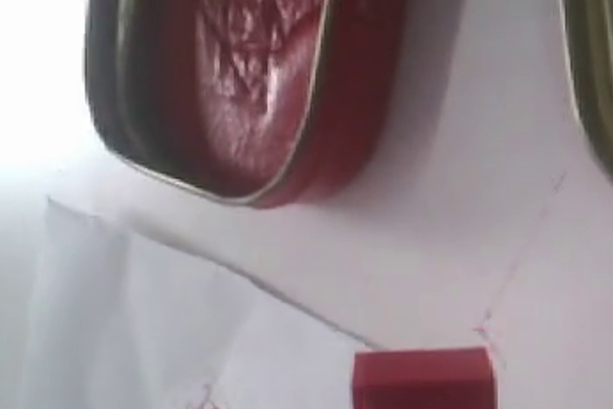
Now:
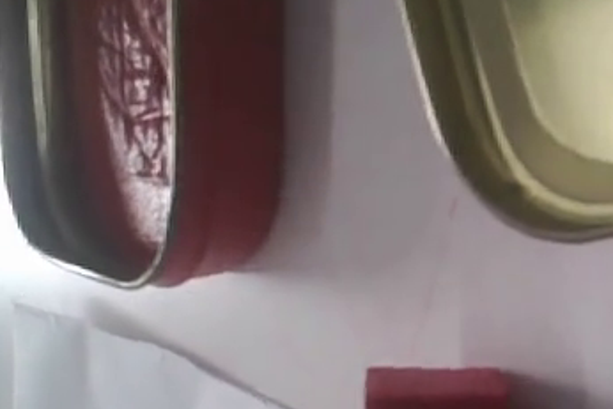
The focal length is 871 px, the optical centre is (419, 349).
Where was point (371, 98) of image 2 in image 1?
[491, 67]
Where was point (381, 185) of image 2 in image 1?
[488, 147]
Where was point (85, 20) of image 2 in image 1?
out of view
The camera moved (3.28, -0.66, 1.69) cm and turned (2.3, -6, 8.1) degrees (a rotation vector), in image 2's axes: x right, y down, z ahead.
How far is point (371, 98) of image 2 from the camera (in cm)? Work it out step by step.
Match in image 1: (491, 67)
Lens distortion: small
Without the rotation = (491, 67) rotated by (-2.3, 6, -8.1) degrees = (544, 88)
Disparity in x = 544 - 371 = 173 px
Pixels from centre = 544 - 419 = 125 px
Depth = (focal length * move right - pixels from centre * move ahead) / disparity = (871 * 3.28 - 125 * 1.69) / 173 = (2856.88 - 211.25) / 173 = 2645.63 / 173 = 15.3 cm
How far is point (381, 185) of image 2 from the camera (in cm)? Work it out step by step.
Match in image 1: (488, 147)
Lens distortion: small
Without the rotation = (488, 147) rotated by (-2.3, 6, -8.1) degrees = (553, 167)
Disparity in x = 553 - 381 = 172 px
Pixels from centre = 553 - 419 = 134 px
Depth = (focal length * move right - pixels from centre * move ahead) / disparity = (871 * 3.28 - 134 * 1.69) / 172 = (2856.88 - 226.46) / 172 = 2630.42 / 172 = 15.3 cm
